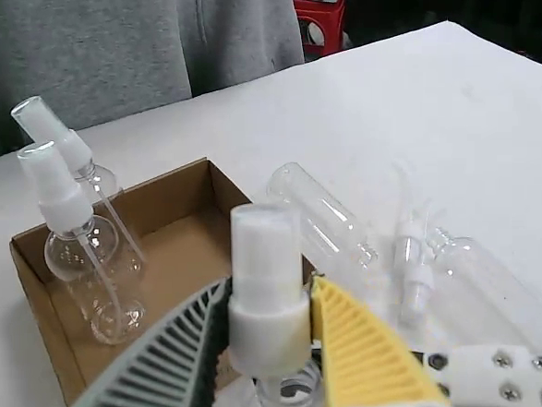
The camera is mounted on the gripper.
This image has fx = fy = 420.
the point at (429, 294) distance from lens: 311 mm
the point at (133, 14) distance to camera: 409 mm
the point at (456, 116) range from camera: 472 mm
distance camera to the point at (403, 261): 332 mm
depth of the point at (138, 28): 420 mm
